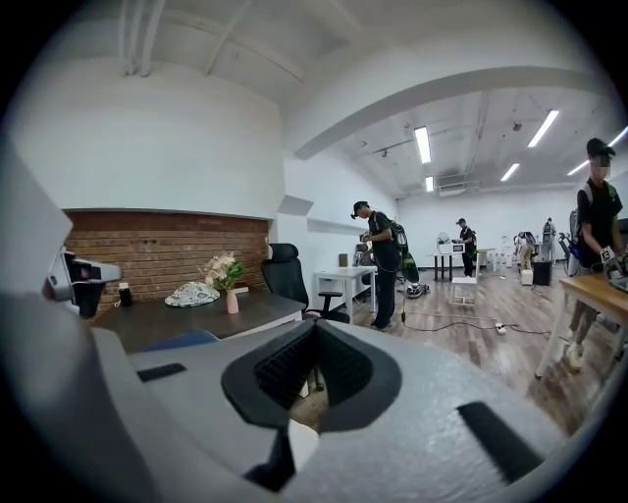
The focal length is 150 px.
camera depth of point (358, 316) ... 2115mm
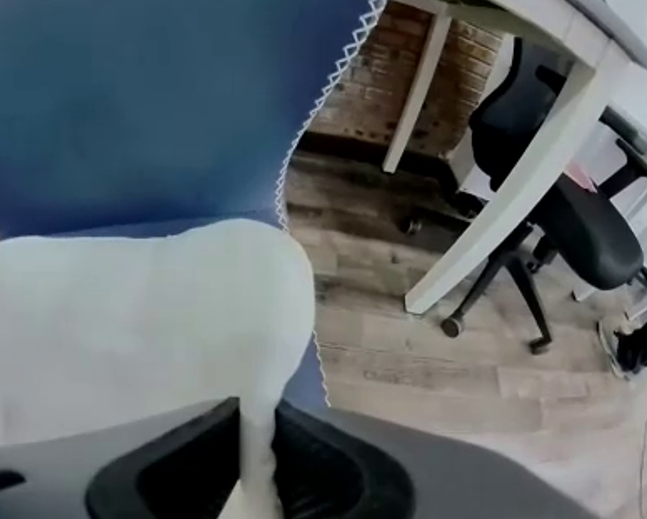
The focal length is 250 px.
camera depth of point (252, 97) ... 169mm
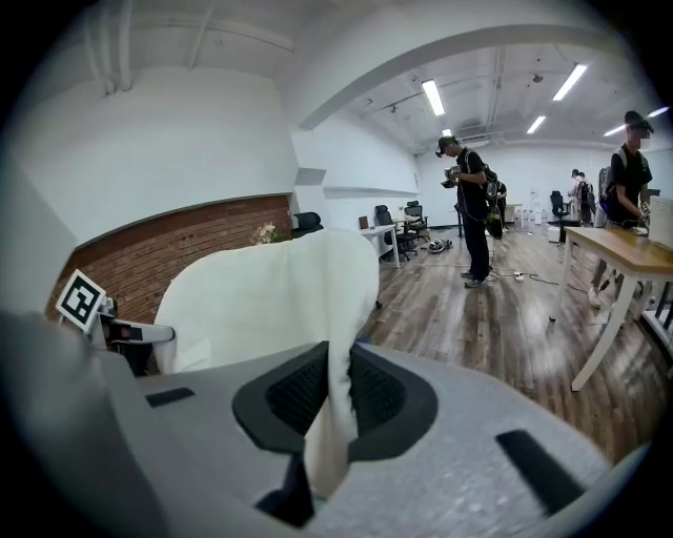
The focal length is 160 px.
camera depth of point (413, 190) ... 4595mm
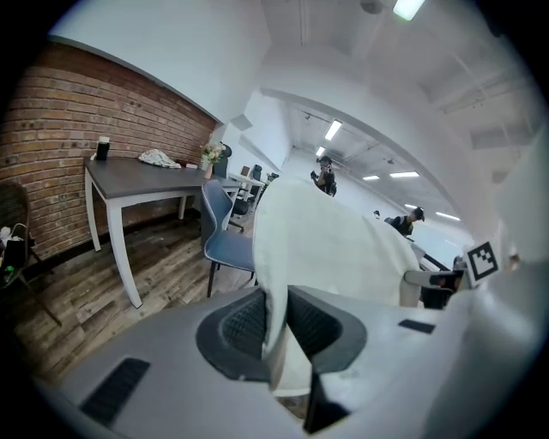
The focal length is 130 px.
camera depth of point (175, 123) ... 911mm
